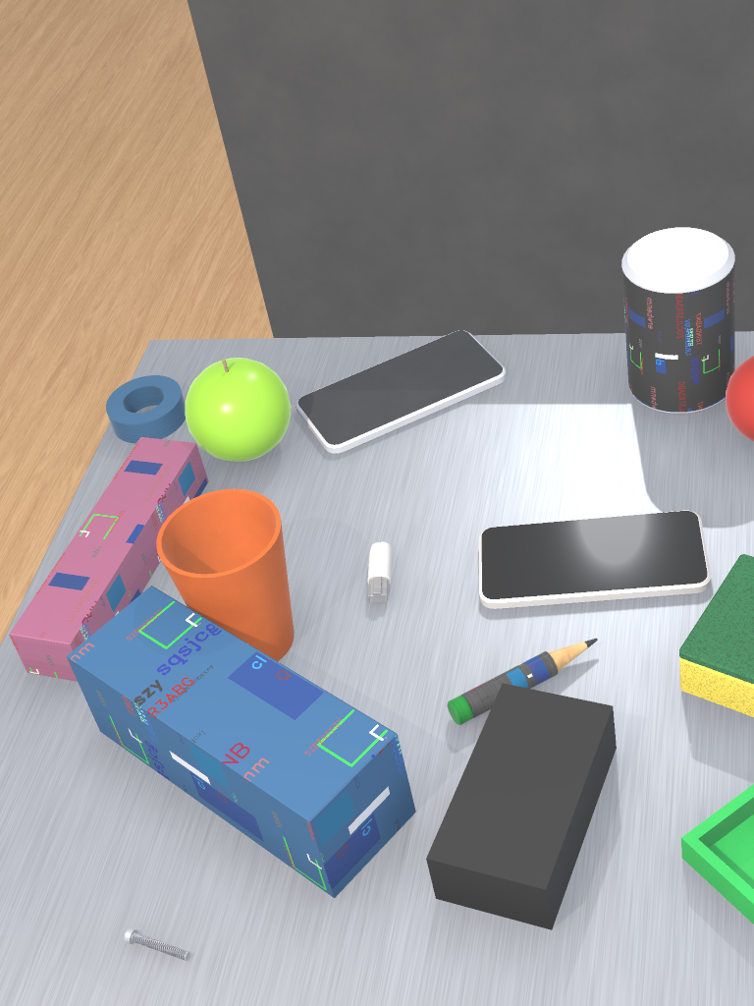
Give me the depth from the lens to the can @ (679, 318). 97.3 cm
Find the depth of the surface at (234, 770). 77.5 cm
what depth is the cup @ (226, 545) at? 92.3 cm
